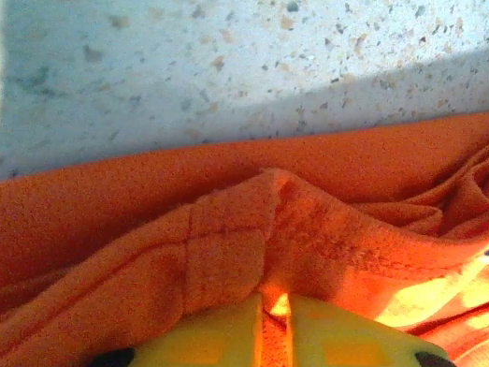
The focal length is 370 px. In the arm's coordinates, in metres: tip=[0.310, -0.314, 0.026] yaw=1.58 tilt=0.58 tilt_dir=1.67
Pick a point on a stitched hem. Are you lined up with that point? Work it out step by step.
Stitched hem: pixel (324, 237)
Spot straight below the gripper: (273, 313)
Gap right in the image: about 0.010 m
Gap up in the image: about 0.024 m
Image right, in the arm's axes = (cos(yaw), sin(yaw)) = (cos(1.58), sin(1.58)) = (-0.009, 1.000)
Image up, in the arm's axes = (-sin(yaw), cos(yaw)) = (-1.000, -0.009)
Move = gap right * image right + gap up * image up = 0.010 * (-0.009, 1.000) + 0.024 * (-1.000, -0.009) = (-0.024, 0.010) m
Goal = tip + move = (0.310, -0.314) + (-0.024, 0.010) = (0.286, -0.304) m
Length of the move = sqrt((-0.024)^2 + 0.010^2) = 0.026 m
Lined up (within 0.02 m)? 0.026 >= 0.02, so no
